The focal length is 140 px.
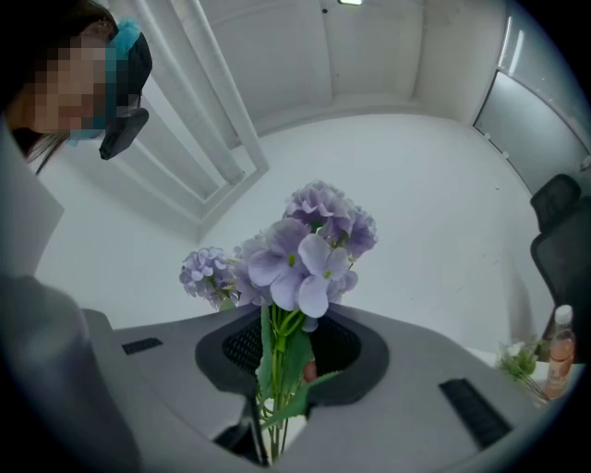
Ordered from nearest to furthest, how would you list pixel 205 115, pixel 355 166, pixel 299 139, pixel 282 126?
1. pixel 205 115
2. pixel 355 166
3. pixel 299 139
4. pixel 282 126

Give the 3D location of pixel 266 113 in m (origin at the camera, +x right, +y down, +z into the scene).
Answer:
(-0.405, -1.613, 1.496)

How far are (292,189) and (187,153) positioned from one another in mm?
691

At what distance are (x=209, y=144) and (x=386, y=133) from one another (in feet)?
4.129

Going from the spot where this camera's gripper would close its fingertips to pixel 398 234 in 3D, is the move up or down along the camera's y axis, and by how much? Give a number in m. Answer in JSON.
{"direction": "up", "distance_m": 0.053}

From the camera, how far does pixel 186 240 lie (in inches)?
27.33

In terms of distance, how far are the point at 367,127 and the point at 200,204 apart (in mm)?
1432

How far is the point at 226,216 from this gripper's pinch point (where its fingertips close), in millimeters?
827

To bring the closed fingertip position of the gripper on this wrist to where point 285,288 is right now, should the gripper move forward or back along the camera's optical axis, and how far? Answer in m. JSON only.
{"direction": "back", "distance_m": 0.028}

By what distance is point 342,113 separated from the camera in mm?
1311

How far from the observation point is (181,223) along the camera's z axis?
683 mm

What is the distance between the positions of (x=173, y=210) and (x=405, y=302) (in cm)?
122.3

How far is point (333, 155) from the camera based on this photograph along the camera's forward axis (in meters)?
0.828

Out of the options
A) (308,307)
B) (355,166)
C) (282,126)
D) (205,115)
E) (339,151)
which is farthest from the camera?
(282,126)

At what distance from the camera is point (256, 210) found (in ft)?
2.519

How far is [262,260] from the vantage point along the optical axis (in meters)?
0.085

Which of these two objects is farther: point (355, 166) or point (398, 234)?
point (355, 166)

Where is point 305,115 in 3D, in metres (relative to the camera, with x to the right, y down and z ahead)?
(0.102, -1.450, 1.394)

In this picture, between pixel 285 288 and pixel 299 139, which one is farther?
pixel 299 139

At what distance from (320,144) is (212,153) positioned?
724 mm

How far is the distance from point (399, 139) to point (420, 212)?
68.5cm

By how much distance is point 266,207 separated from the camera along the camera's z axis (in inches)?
29.96

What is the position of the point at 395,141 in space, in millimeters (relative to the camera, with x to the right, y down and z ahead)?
(735, -688, 798)

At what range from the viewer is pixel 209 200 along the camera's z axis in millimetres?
901

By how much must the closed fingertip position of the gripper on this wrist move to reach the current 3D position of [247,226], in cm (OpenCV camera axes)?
(-25.8, -9.3, 62.6)

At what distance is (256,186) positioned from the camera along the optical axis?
0.850 m
